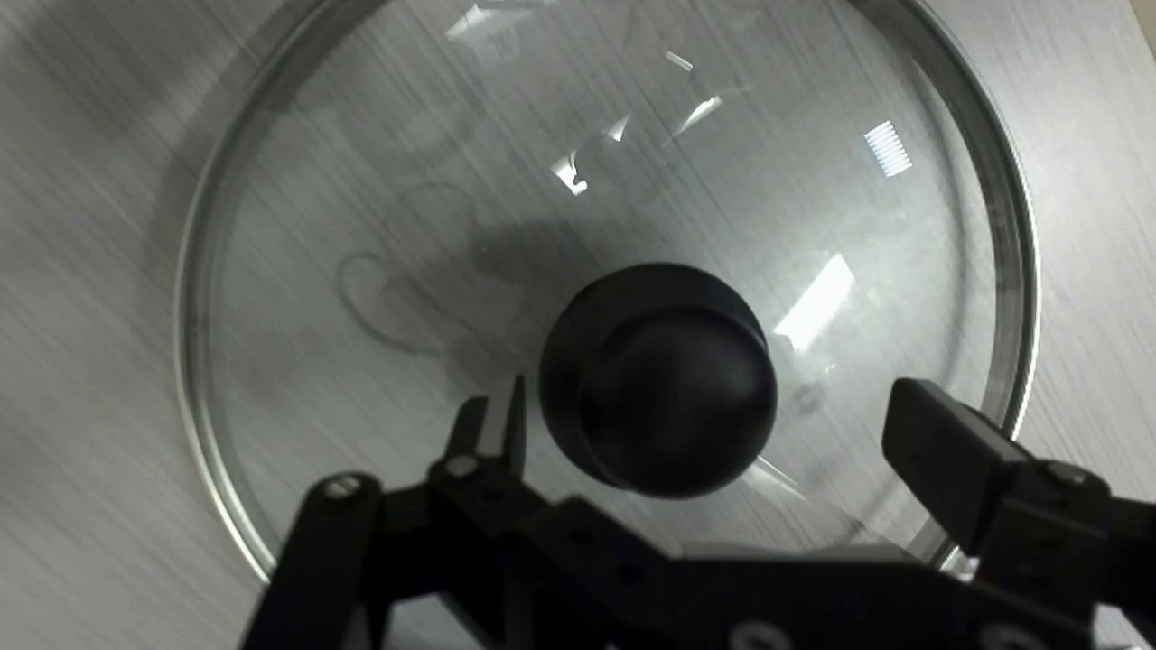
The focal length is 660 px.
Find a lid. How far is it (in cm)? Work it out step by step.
Location: (483, 152)
Endpoints: (179, 289), (1034, 272)
Span in the image = √((1034 - 179)² + (289 - 272)²) = 855 px
Real span ≈ 25.9 cm
Distance from the camera = focal length × real span / span in the image = 660 × 25.9 / 855 = 20.0 cm
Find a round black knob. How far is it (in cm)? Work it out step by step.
Location: (656, 391)
Endpoints: (540, 380), (775, 380)
Span in the image = 775 - 540 = 235 px
Real span ≈ 5.6 cm
Distance from the camera = focal length × real span / span in the image = 660 × 5.6 / 235 = 15.7 cm
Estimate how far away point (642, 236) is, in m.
0.20
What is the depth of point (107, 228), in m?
0.19
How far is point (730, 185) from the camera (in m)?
0.20
